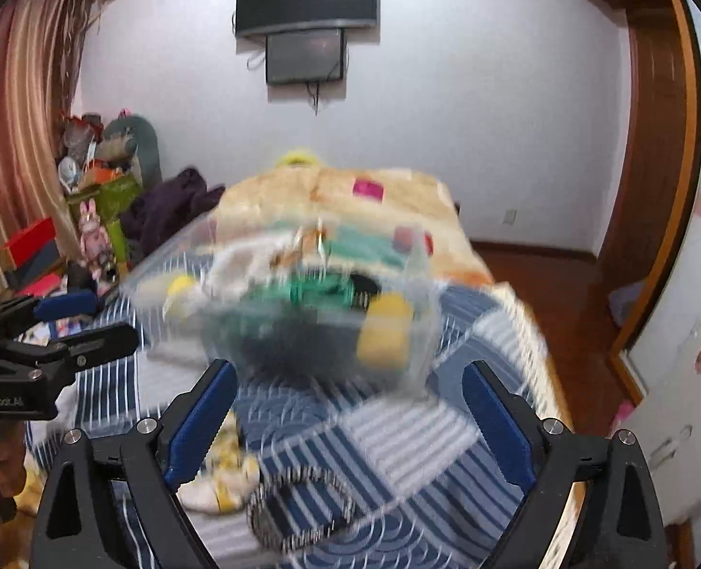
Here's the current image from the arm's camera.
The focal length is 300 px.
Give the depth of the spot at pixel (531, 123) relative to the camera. About 127.5 cm.
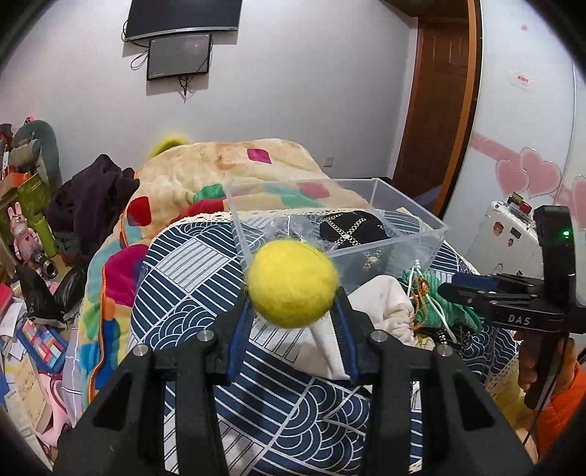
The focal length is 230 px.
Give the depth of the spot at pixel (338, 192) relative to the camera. About 35.1 cm.
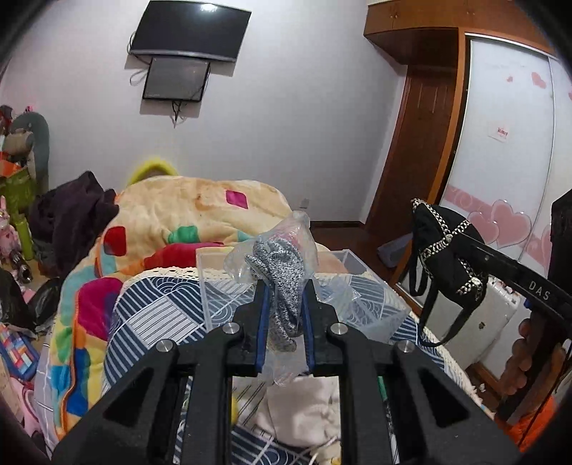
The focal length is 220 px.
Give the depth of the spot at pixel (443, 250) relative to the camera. About 14.4 cm.
